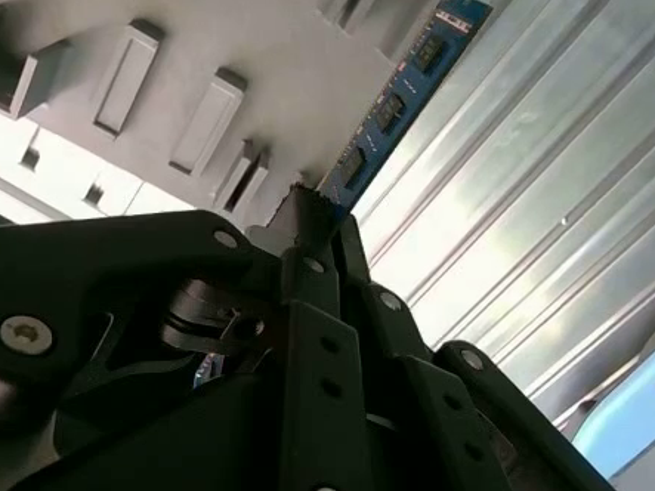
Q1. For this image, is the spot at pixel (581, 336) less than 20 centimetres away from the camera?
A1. No.

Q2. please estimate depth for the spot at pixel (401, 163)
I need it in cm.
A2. About 33.4 centimetres.

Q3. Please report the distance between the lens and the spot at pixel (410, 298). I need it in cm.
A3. About 37.6 centimetres.

